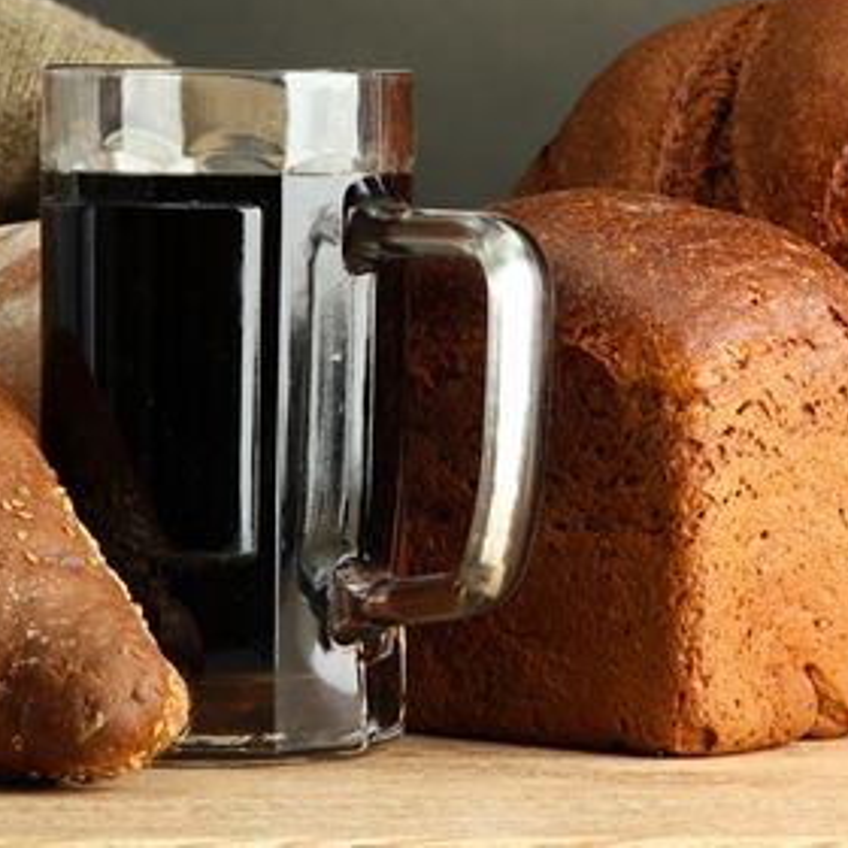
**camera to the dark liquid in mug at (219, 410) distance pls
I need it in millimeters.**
I'd estimate 962 mm.

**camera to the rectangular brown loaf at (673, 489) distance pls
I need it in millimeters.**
I'd estimate 986 mm.

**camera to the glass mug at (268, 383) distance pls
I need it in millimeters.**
I'd estimate 964 mm.

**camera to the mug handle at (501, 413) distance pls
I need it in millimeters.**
I'd estimate 945 mm.

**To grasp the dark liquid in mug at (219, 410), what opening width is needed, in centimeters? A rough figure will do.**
That'd be about 8 cm.

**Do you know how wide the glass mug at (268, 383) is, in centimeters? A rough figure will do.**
I'd put it at 12 cm.

